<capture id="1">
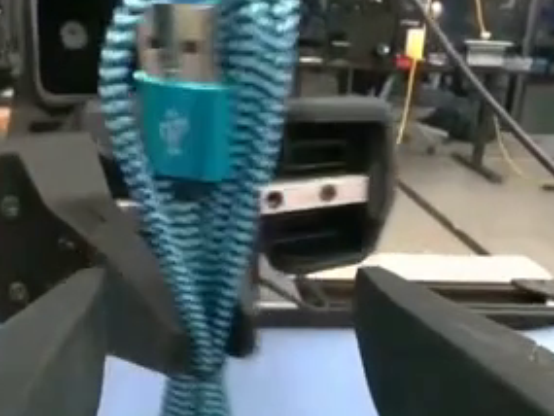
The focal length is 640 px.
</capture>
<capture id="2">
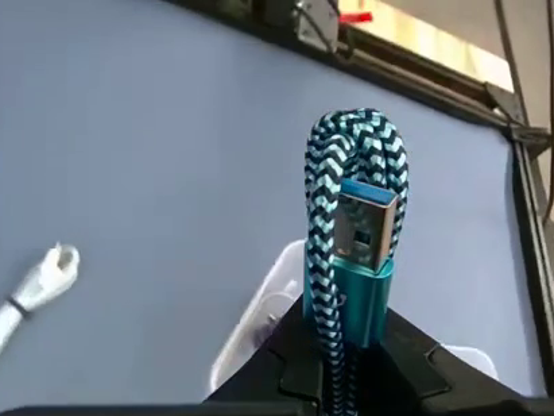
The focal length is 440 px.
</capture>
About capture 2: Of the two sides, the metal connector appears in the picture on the right.
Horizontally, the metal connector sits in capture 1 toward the left.
